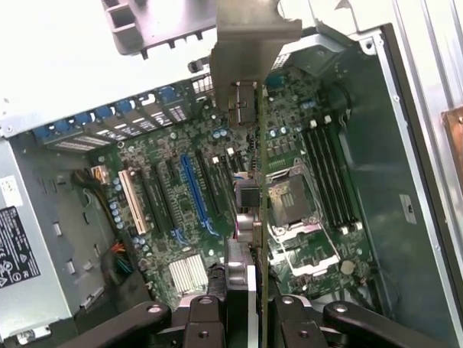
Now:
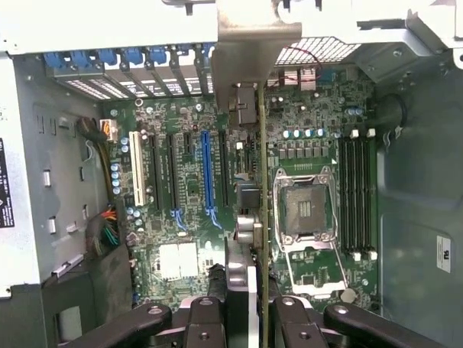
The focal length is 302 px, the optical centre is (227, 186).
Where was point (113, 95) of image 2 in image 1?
[97, 145]
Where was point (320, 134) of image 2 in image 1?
[284, 131]
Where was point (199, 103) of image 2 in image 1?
[172, 132]
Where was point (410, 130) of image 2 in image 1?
[357, 110]
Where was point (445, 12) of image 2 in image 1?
[345, 13]
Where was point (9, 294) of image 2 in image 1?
[49, 331]
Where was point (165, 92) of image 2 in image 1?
[140, 130]
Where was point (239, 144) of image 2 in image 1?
[215, 159]
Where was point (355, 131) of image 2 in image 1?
[313, 122]
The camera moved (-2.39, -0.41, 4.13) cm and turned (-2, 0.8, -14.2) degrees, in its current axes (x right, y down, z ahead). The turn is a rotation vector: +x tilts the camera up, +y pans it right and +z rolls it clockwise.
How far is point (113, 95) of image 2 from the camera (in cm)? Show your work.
In image 1: (97, 145)
Lens distortion: small
With the camera's turn undone = (97, 145) rotated by (2, -0.8, 14.2) degrees = (107, 102)
Disparity in y = 102 - 95 = 7 px, too small to triangulate
Estimated depth ≈ 32.7 cm
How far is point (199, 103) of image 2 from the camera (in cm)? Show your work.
In image 1: (172, 132)
Lens distortion: small
With the camera's turn undone = (172, 132) rotated by (2, -0.8, 14.2) degrees = (184, 108)
Disparity in x = 184 - 199 = -15 px
Pixels from centre = 184 - 227 = -43 px
Depth = (focal length · move right - pixels from centre · move ahead) / disparity = (302 · (-2.39) - (-43) · 4.13) / (-15) = (-721.78 - (-177.59)) / (-15) = -544.19 / (-15) = 36.3 cm
